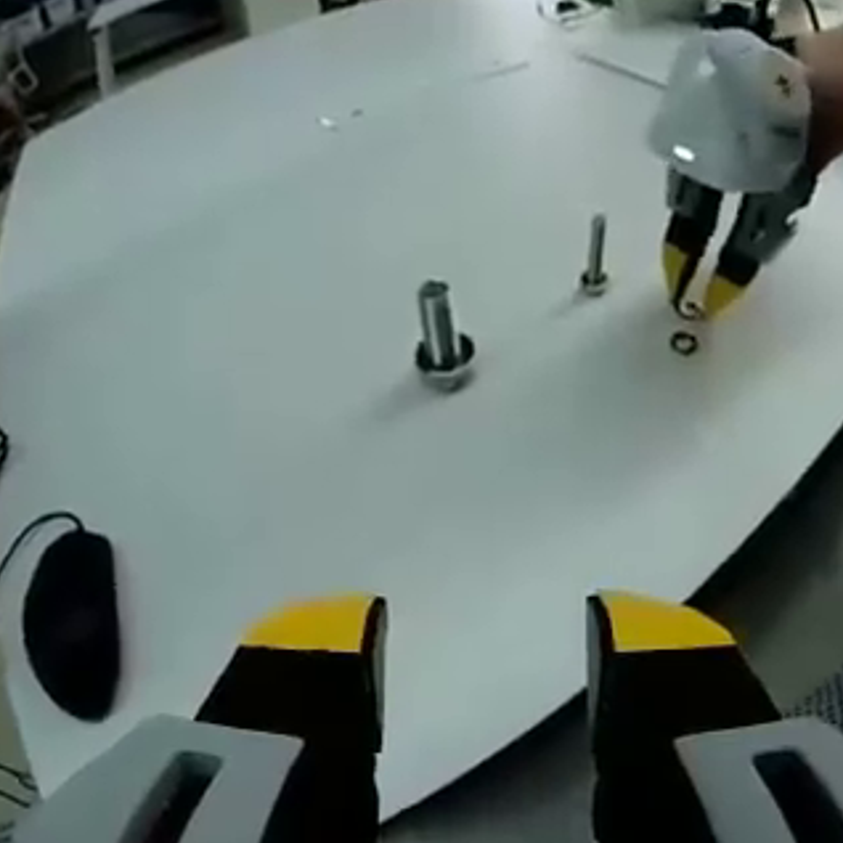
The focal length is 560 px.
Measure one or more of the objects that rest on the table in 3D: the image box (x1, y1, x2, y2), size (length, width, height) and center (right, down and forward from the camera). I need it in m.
large metal bolt: [416, 281, 475, 392], [0.032, 0.025, 0.066], [0.012, -0.043, 0.315] m

